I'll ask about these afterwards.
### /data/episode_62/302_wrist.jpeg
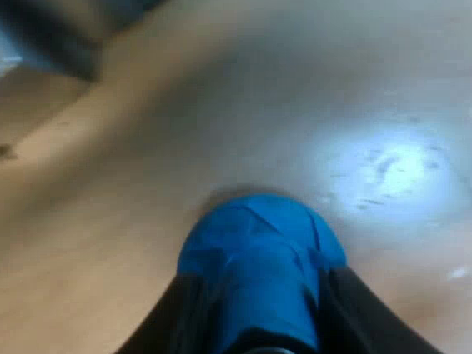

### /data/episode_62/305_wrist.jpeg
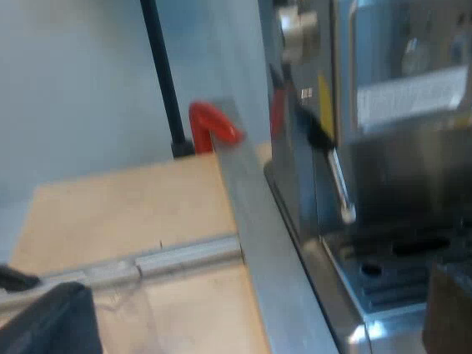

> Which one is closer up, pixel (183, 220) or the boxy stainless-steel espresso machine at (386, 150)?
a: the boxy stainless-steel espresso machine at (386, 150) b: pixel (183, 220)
a
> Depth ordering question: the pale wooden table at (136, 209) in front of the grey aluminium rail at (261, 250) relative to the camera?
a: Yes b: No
b
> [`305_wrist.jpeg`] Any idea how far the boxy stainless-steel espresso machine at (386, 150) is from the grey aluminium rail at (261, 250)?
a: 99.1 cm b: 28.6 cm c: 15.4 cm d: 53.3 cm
c
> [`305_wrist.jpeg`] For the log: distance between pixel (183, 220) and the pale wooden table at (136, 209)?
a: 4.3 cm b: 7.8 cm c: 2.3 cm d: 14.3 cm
b
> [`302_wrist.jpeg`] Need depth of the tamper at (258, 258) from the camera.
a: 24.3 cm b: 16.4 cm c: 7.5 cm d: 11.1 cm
d
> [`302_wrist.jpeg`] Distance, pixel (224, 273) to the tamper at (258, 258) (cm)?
0.8 cm
